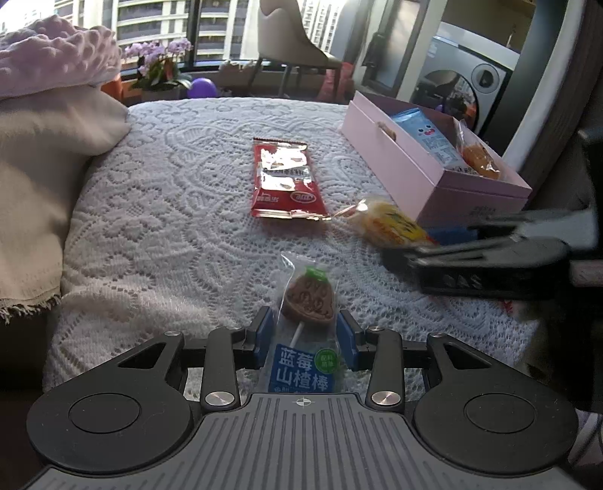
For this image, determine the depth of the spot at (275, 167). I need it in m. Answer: 0.260 metres
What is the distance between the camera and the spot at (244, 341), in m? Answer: 0.101 metres
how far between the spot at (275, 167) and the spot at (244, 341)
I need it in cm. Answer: 19.5 centimetres
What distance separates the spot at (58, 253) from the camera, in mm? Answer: 155 millimetres
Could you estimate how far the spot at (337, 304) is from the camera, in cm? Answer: 18.5 centimetres
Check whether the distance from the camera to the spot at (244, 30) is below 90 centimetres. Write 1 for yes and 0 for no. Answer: 0
